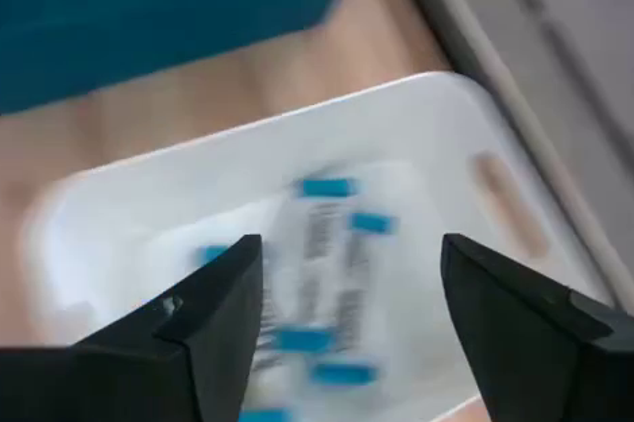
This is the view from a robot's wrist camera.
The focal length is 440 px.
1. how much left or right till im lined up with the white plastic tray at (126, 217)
left 10.2 centimeters
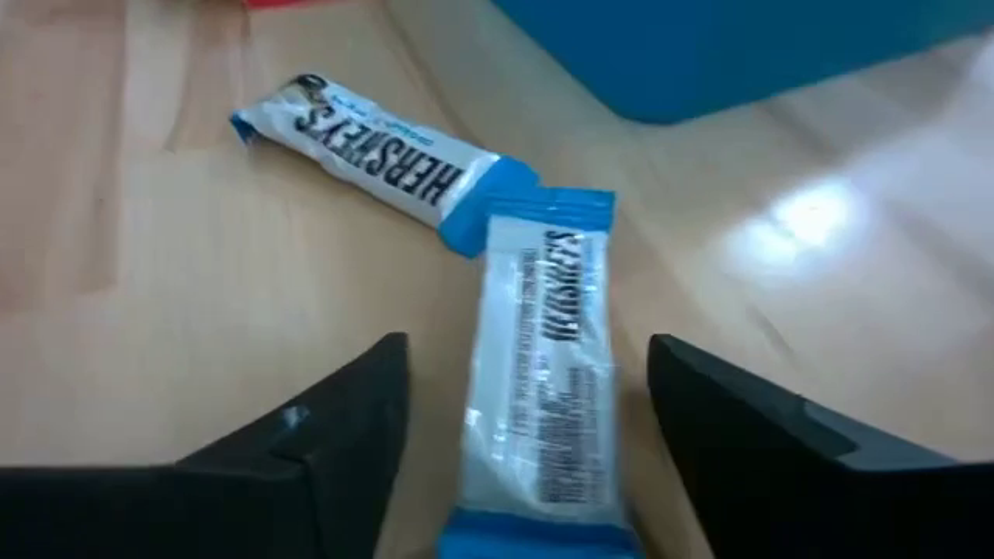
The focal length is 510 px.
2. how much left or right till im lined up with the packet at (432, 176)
left 2.8 centimeters
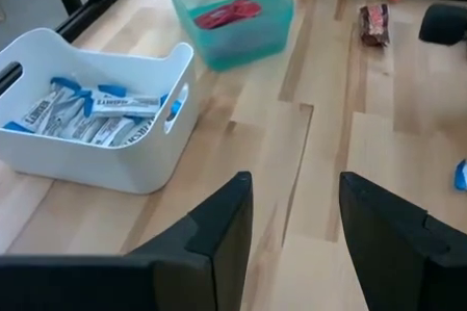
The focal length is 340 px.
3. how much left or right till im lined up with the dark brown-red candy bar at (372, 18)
right 13.6 centimeters
